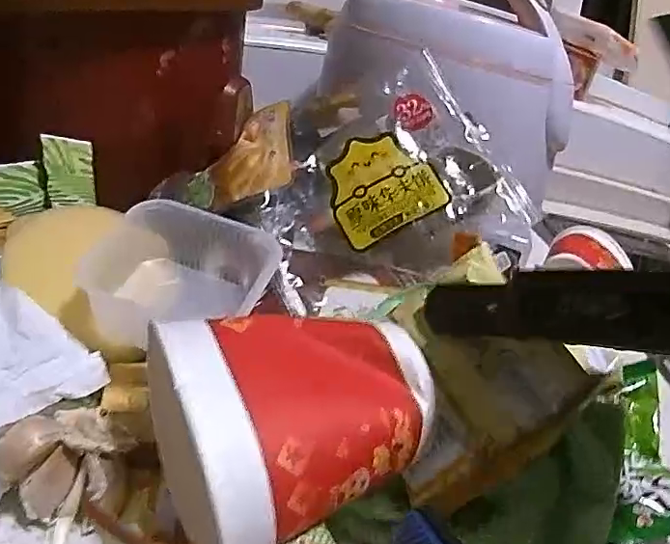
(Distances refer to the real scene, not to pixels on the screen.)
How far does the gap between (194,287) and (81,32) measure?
0.560 feet

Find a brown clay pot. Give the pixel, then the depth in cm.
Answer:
[101, 51], 31.4 cm

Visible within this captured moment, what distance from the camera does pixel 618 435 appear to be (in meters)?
0.20

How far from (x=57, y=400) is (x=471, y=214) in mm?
208

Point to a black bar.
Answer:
[628,312]

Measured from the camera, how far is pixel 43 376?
211 millimetres

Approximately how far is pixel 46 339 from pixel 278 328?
103 millimetres

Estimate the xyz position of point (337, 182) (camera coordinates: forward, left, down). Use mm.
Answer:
(289, -2, -43)

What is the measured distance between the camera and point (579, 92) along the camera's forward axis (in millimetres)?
674

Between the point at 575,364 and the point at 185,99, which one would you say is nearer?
the point at 575,364

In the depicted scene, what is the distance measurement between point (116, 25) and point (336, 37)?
0.19 meters

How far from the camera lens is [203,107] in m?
0.37

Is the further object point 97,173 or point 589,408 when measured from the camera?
point 97,173

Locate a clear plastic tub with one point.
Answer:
(183, 273)

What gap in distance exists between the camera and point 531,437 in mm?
197

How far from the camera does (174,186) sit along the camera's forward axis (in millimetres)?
327

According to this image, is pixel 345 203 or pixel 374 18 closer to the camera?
pixel 345 203

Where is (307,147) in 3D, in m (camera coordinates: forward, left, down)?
(0.296, 0.012, -0.063)

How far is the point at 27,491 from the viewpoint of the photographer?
0.18 meters

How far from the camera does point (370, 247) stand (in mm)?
283

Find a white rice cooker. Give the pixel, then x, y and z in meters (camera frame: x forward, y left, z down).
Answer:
(454,51), at (0.390, -0.089, -0.152)
